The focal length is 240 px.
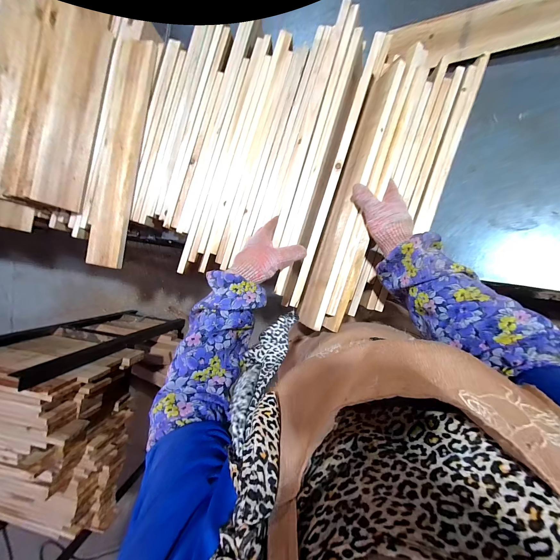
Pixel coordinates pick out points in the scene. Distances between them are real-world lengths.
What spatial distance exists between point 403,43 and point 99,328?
1437 mm

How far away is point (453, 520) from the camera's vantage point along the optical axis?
0.132 meters

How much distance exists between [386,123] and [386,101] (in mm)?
38

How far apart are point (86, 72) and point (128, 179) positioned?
0.809ft

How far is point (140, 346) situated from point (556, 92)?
149.8 cm

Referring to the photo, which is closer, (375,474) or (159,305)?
(375,474)

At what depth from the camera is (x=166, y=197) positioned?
0.527m

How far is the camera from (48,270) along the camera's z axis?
4.101 ft

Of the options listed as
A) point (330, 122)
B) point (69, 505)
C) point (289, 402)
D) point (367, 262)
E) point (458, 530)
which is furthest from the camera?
point (69, 505)

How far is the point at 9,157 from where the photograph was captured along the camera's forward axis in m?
0.479

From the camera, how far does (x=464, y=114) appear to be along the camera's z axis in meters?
0.474

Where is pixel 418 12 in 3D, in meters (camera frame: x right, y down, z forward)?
(0.322, -0.626, 0.559)

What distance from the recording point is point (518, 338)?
0.891 ft

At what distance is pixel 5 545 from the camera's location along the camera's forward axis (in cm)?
138.3

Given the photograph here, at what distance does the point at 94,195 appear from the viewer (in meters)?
0.527

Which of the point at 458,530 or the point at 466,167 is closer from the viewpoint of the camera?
the point at 458,530

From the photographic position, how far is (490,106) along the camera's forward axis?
53.7cm

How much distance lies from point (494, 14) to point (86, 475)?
1.550 meters

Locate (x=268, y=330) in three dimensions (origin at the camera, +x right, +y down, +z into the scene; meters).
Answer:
(-0.015, 0.068, 0.326)

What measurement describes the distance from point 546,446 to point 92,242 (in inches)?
27.75

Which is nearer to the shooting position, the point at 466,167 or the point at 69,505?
the point at 466,167

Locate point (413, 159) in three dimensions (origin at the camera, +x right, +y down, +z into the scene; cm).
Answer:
(26.9, -24.4, 48.3)

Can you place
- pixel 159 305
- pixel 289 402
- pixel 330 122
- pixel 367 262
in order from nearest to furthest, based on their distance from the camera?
pixel 289 402
pixel 330 122
pixel 367 262
pixel 159 305
